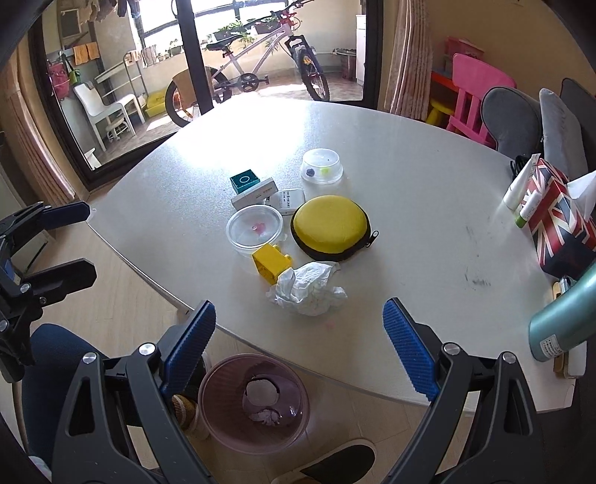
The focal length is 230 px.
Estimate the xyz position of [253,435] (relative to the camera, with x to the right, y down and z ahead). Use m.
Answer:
(-0.105, 0.460, 0.394)

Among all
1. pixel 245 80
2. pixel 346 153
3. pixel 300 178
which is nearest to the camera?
pixel 300 178

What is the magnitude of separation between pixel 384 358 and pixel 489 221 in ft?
0.819

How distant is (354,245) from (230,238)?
0.122m

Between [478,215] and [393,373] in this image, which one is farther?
[478,215]

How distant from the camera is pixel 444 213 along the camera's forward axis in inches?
10.06

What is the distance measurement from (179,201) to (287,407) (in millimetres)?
532

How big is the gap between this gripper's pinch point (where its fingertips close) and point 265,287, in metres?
0.092

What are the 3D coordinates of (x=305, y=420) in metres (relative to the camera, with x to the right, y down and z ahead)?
(0.014, 0.314, 0.312)

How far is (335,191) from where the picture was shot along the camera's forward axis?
0.950ft

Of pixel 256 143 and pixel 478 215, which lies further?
pixel 256 143

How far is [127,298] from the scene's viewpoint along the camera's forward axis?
706 millimetres

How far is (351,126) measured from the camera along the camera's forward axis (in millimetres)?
406

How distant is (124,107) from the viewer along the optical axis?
160.1 cm

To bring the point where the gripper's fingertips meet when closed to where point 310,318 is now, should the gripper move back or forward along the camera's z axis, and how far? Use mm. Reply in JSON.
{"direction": "forward", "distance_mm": 65}

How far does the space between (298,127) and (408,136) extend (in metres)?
0.219

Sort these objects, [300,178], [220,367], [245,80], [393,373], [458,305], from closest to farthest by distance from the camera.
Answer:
[393,373]
[458,305]
[300,178]
[220,367]
[245,80]

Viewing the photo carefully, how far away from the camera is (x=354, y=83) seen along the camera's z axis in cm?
197.5

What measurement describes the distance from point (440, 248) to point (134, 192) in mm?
488

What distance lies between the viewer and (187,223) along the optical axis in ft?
0.905

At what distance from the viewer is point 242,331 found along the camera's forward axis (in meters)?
0.190

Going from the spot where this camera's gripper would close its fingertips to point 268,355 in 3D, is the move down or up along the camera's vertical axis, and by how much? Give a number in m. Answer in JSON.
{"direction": "down", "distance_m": 0.062}

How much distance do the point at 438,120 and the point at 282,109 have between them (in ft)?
3.809

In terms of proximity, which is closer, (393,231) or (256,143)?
(393,231)

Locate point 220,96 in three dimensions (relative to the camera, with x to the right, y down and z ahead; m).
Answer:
(-0.538, -1.009, 1.298)

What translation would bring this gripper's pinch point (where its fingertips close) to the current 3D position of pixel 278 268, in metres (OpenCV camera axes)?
(-0.018, -0.014, 0.061)

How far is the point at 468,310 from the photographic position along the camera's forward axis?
0.177 m
